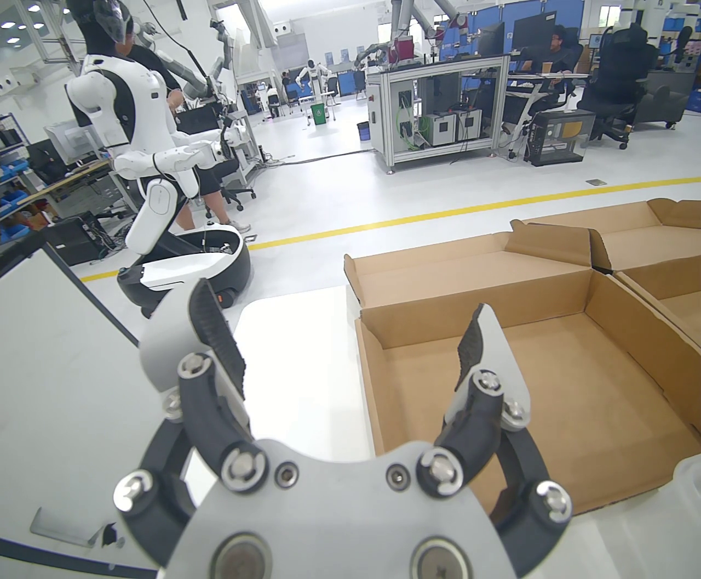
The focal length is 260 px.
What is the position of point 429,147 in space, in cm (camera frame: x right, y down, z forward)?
(93.8, -155.5, 275.7)

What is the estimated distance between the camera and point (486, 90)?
102.33 inches

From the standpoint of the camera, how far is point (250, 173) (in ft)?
11.554

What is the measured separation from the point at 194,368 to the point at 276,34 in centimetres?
747.6

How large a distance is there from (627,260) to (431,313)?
11.19 inches

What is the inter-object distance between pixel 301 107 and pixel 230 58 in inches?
110.33

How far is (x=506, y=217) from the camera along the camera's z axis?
6.042ft

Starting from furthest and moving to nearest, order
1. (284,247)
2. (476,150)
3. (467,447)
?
1. (476,150)
2. (284,247)
3. (467,447)

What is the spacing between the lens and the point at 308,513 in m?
0.053

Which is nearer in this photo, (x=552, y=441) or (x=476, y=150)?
(x=552, y=441)

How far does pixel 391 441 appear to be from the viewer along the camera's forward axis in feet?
0.747

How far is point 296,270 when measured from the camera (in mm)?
1787

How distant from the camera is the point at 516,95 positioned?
2.420 meters

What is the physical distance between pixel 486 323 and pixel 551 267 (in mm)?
353

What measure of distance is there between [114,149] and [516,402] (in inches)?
58.70

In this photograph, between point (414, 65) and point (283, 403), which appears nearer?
point (283, 403)

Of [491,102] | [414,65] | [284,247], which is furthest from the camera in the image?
[491,102]

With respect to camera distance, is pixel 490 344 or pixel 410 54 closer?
pixel 490 344

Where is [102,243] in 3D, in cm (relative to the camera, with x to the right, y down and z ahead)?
(-242.4, -50.0, 253.8)

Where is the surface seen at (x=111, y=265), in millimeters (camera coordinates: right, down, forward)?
(-2137, -255, 2344)

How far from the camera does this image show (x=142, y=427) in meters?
0.488

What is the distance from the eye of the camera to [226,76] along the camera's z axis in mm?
3406

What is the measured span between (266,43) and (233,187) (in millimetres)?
4243
